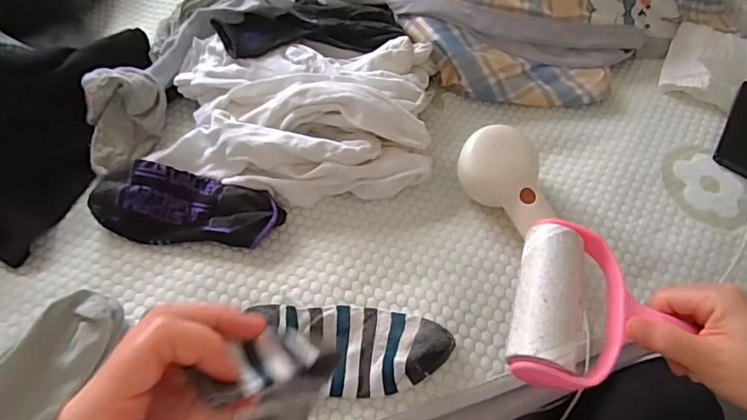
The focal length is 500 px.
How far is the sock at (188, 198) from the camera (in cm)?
49.3
